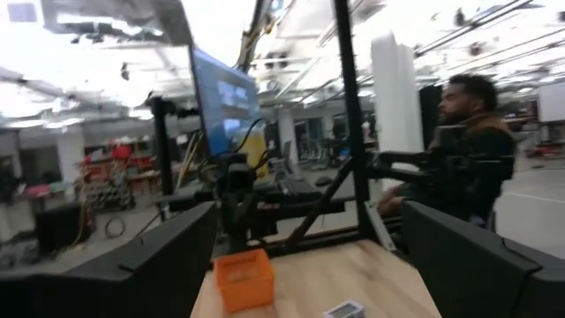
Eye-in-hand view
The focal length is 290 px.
Operator: the depth at the point at <277, 87>? (Unit: feet)
Robot: 14.2ft
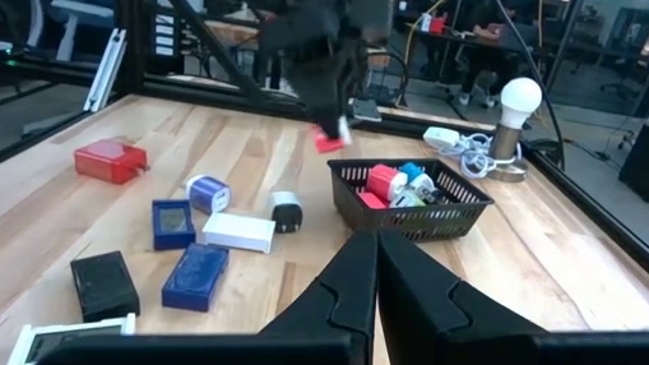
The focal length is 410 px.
Operator: the depth at the point at <216, 331>? (Unit: feet)
Robot: 1.0ft
